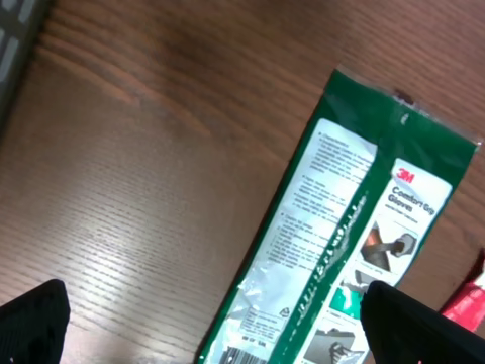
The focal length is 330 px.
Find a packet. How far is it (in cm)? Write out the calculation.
Position in the image: (379, 162)
Endpoints: (265, 214), (399, 279)
Apparent size = √((399 − 265)² + (279 − 214)²) = 149 px
Physical size ≈ 12.6 cm
Depth = focal length × physical size / apparent size = 330 × 12.6 / 149 = 27.9 cm
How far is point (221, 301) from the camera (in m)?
0.271
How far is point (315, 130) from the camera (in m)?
0.252
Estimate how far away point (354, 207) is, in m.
0.256
